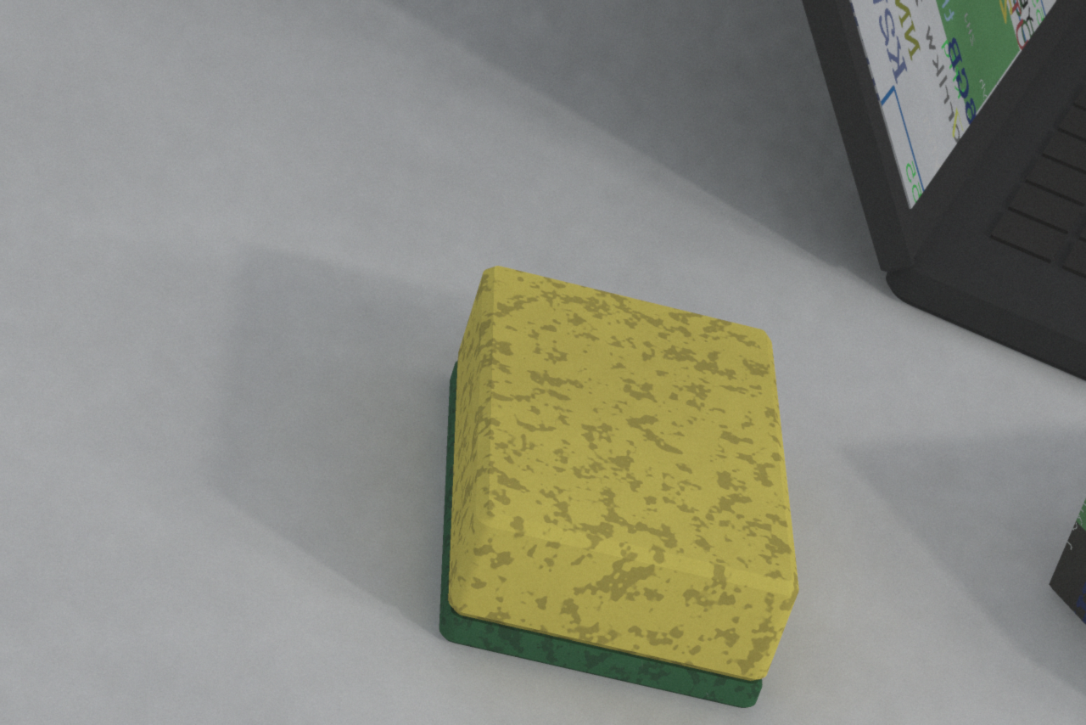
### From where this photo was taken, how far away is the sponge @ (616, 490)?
About 679mm

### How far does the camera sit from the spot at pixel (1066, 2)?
About 987mm

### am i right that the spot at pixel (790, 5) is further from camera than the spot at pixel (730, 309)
Yes

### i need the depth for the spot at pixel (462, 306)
About 785mm

